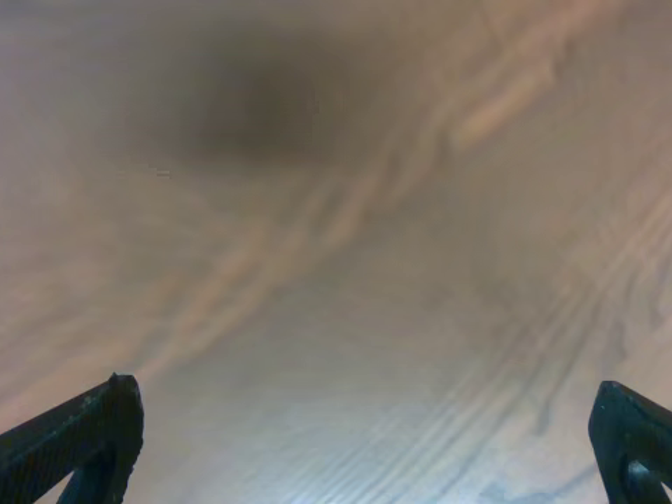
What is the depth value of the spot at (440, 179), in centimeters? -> 30.8 cm.
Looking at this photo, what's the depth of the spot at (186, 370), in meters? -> 0.289 m.
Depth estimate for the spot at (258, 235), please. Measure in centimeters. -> 30.2 cm.
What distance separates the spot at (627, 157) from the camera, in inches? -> 12.2 in.
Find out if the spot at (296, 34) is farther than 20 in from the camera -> No.
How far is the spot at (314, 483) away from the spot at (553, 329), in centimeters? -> 18.2 cm.
